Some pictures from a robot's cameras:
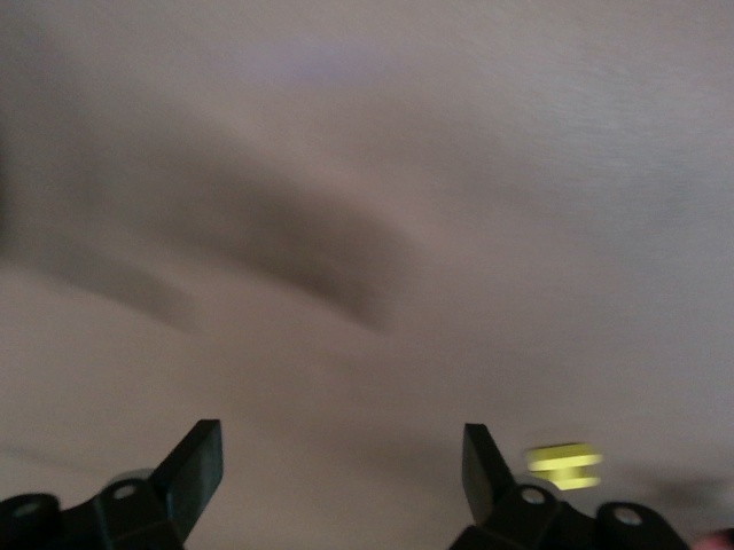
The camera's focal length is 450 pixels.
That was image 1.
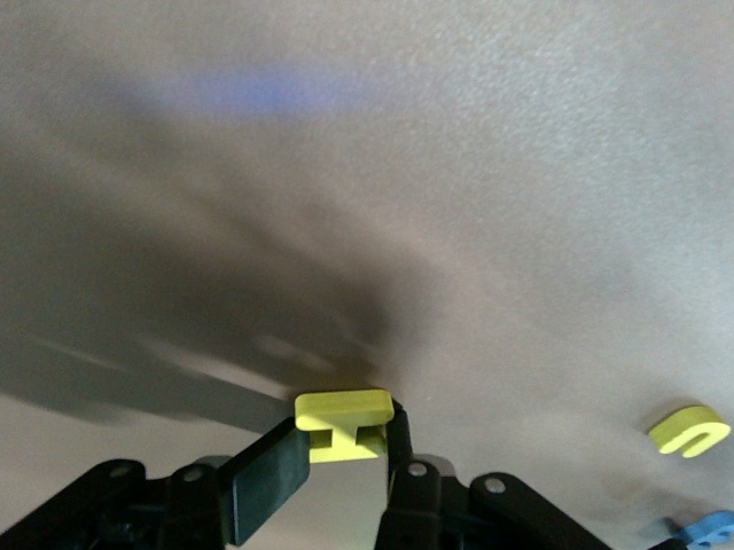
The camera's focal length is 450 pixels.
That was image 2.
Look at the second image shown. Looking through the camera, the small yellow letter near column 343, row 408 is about 138 mm away.
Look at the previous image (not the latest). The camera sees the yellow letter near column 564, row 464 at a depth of 248 mm.
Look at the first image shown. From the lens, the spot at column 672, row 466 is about 260 mm away.
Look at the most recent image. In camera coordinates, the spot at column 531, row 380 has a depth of 154 mm.
